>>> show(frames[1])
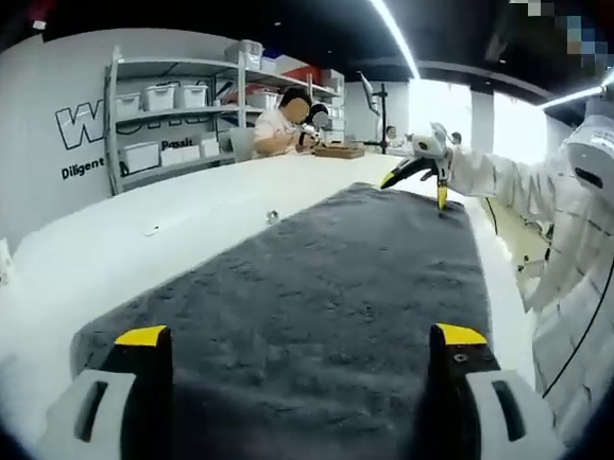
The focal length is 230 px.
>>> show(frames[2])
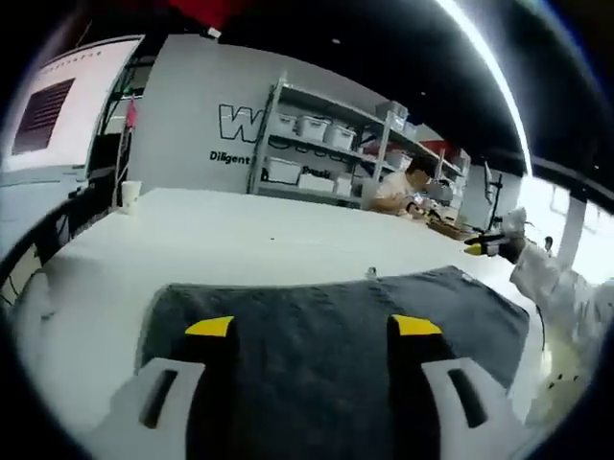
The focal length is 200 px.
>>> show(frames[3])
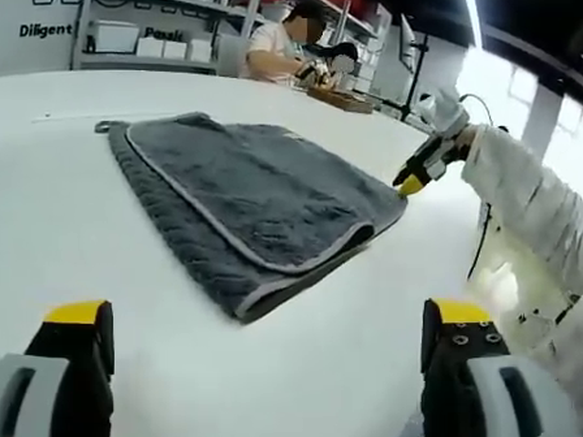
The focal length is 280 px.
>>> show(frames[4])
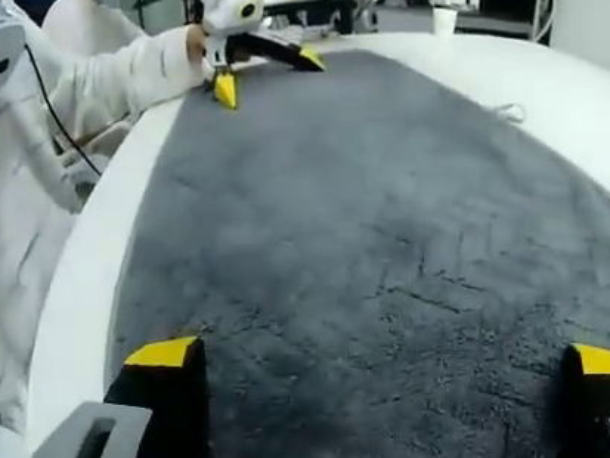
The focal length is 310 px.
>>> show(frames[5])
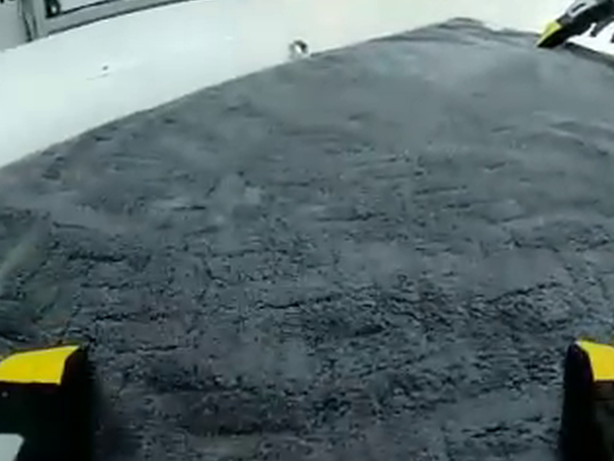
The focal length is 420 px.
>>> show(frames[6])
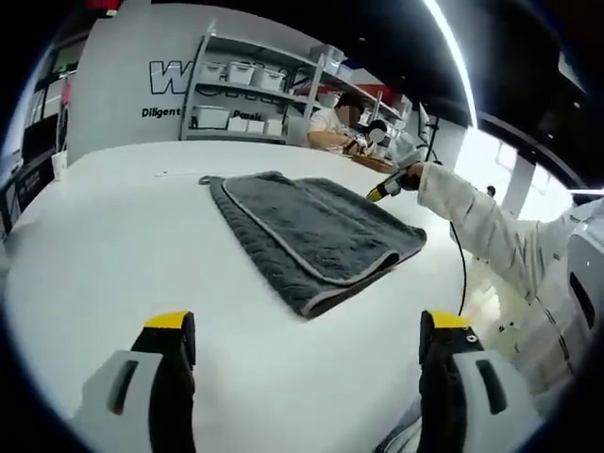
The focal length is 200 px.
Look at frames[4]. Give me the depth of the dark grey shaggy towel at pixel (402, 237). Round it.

~16 cm

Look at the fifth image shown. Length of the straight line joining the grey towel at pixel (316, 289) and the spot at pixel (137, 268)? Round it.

~7 cm

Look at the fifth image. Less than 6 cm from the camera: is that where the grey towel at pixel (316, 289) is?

No

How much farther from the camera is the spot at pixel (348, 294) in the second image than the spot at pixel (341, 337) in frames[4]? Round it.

18 cm

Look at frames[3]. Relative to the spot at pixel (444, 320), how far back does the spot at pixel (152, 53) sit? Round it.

~171 cm

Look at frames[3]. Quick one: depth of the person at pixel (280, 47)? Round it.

~137 cm

